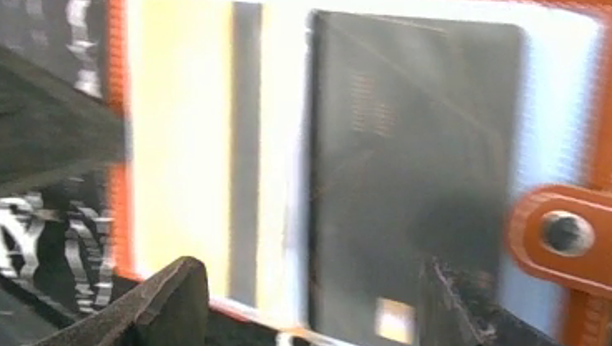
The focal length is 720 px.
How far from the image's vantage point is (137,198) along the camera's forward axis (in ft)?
0.744

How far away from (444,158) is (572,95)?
0.033m

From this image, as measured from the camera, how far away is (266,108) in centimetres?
19.2

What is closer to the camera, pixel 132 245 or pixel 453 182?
pixel 453 182

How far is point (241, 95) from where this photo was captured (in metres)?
0.196

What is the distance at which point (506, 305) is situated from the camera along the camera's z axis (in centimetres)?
16.5

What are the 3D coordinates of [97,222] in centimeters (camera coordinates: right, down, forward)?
(-7.4, 1.8, 26.0)

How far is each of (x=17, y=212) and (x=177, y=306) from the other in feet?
0.623

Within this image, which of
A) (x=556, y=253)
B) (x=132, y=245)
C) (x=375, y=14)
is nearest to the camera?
(x=556, y=253)

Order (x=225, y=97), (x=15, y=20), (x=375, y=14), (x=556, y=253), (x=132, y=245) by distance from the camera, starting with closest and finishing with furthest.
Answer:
(x=556, y=253) < (x=375, y=14) < (x=225, y=97) < (x=132, y=245) < (x=15, y=20)

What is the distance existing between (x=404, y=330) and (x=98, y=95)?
130 millimetres

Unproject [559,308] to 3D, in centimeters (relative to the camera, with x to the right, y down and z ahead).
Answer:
(5.8, 3.1, 16.0)

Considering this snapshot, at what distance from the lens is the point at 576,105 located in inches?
5.84

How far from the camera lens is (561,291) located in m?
0.158

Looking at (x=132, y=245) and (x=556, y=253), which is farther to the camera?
(x=132, y=245)

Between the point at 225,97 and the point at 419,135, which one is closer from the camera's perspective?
the point at 419,135

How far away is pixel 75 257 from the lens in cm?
27.2

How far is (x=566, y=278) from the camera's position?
0.150 m

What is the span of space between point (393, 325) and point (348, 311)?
1.3 cm

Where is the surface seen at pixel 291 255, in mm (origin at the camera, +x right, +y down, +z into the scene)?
(-4, 23, 198)

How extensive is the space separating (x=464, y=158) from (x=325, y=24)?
48 mm

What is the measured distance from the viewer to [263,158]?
0.644 feet

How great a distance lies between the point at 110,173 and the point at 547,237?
6.06 inches
